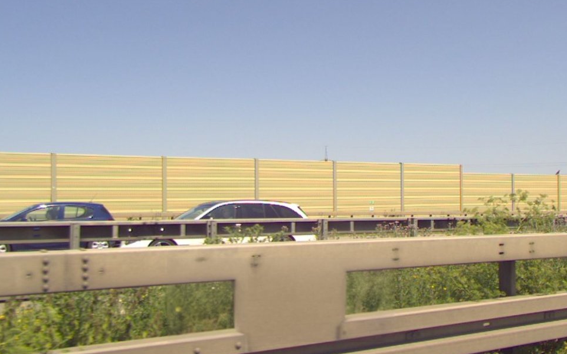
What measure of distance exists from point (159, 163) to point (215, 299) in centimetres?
2443

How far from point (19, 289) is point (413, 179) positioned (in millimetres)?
34879

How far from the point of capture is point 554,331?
4165 mm

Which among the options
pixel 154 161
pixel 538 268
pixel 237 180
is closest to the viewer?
pixel 538 268

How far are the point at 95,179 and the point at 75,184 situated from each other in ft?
3.01

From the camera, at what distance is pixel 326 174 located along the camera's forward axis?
33.1 metres

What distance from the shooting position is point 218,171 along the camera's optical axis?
29.7 metres

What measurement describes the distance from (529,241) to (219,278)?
2.53 metres

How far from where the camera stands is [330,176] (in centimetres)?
3316

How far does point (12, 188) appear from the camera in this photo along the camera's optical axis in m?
25.1

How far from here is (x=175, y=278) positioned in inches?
117

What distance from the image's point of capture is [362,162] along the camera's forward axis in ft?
112

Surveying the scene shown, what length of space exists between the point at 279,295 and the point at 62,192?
2375cm

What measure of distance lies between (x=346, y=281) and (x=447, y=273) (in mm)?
1243

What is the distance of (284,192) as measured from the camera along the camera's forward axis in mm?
31643

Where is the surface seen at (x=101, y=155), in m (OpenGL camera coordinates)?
(-8.36, 0.95, -26.88)

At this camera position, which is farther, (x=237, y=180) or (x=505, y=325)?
(x=237, y=180)

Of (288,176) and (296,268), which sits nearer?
(296,268)

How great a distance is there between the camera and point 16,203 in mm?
25113

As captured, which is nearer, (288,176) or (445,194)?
(288,176)

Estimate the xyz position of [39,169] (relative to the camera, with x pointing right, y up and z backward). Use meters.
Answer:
(-10.61, 0.34, -25.60)

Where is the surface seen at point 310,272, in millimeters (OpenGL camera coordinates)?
(160, -535, -3388)

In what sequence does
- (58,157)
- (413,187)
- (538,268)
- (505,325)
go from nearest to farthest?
(505,325) → (538,268) → (58,157) → (413,187)
